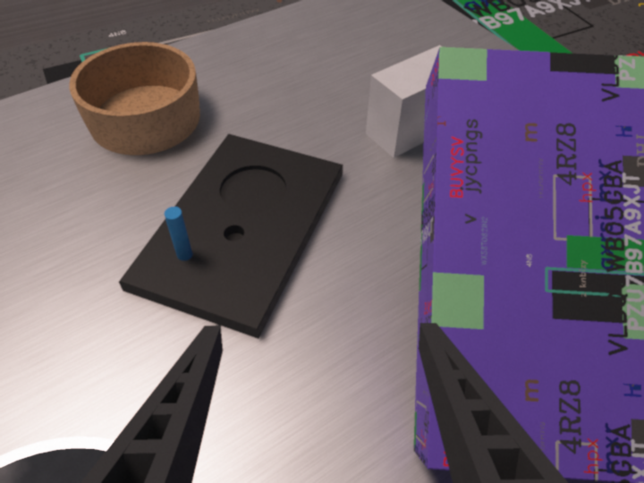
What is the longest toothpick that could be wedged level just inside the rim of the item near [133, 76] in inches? 2.5
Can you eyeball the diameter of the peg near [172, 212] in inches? 0.3
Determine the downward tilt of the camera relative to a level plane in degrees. 51
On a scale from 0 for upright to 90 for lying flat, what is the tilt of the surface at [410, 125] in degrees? 0
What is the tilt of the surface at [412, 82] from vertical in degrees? 90
